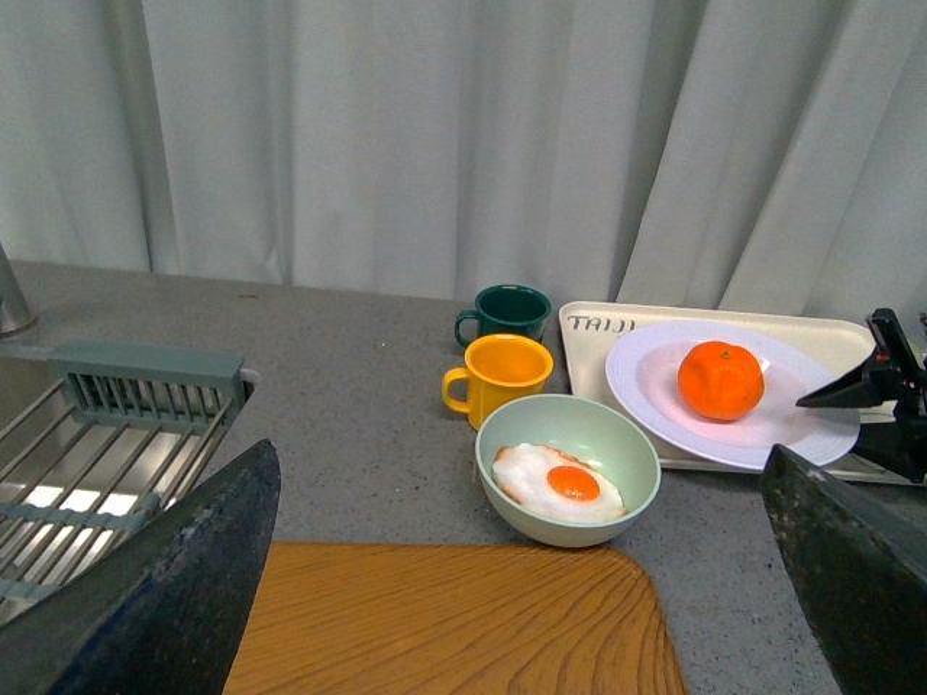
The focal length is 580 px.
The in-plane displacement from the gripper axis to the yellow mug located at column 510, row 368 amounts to 34 millimetres right and 209 millimetres down.
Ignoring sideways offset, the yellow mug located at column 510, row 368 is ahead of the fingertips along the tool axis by 376 millimetres.
